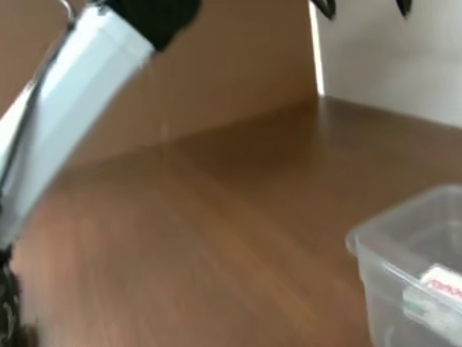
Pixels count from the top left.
[request] Tell me whether the jaws would still fall short of the container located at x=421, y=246 once pushed 40 centimeters along their axis.
[reply] no
[request] Which way, and how far, should the hand shift sideways to be centered on the container (centimetres)? Just the number. Use signs: + is left.
[reply] -16.7
